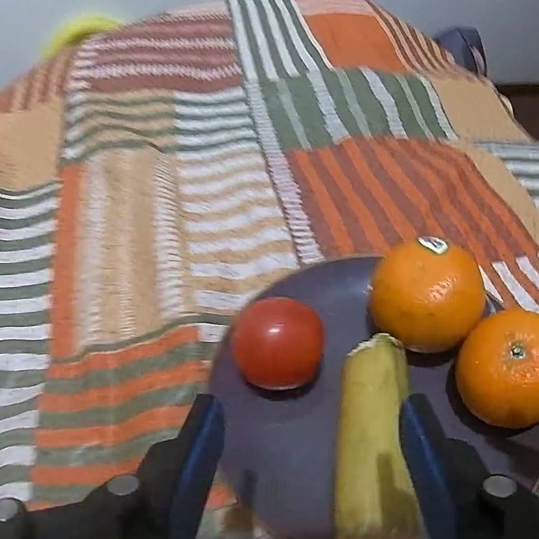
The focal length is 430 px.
**Question:** Which horizontal direction in the frame leads the tomato at [276, 338] to the yellow corn cob at [375, 500]?
**Answer:** Right

**Question:** Looking at the picture, is the yellow corn cob at [375, 500] down or up from the tomato at [276, 338]? Just say which.
**Answer:** Down

**Question:** Image-space vertical direction needed to move the tomato at [276, 338] onto the round dark purple plate at [279, 437]: up or down?
**Answer:** Down

**Question:** Someone wants to drag the yellow corn cob at [375, 500] to the round dark purple plate at [279, 437]. Do they drag it right or left in the picture?
**Answer:** Left

**Question:** Hey, can you tell me if the tomato at [276, 338] is wider than 10 centimeters?
**Answer:** No

